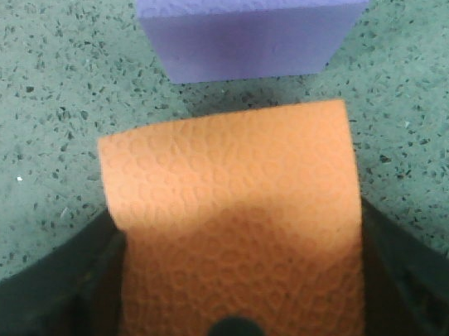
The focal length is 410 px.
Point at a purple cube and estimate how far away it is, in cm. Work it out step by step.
Position in the image: (237, 11)
Edges: (137, 12), (361, 12)
Span in pixels = 361 − 137 = 224 px
Real span ≈ 5.9 cm
Distance from the camera = focal length × real span ÷ span in pixels = 410 × 5.9 ÷ 224 = 10.8 cm
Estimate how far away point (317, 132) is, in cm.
9.6
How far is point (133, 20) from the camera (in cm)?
16.7
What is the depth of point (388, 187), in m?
0.153
